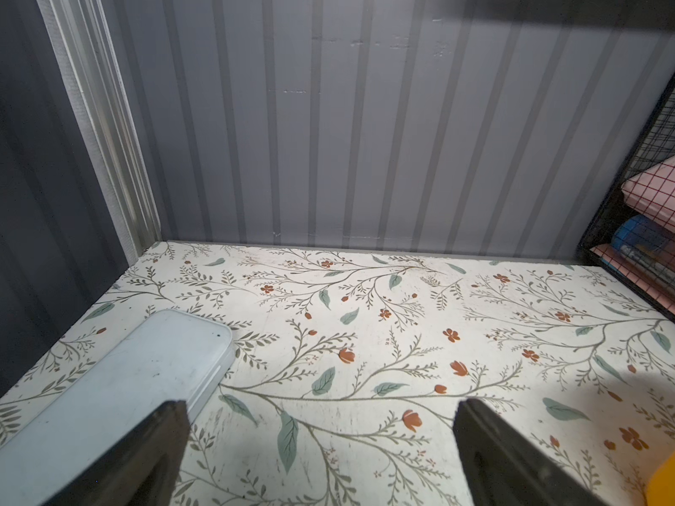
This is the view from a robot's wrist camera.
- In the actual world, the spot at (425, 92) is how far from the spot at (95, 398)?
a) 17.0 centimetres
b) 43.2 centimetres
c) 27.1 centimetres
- b
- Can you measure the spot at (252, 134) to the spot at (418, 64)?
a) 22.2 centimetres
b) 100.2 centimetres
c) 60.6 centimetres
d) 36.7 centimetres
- a
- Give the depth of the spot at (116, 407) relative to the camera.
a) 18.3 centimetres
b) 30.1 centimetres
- a
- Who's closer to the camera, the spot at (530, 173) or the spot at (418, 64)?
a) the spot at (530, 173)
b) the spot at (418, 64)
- b
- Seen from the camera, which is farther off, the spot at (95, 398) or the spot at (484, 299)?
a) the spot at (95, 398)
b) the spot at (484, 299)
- b
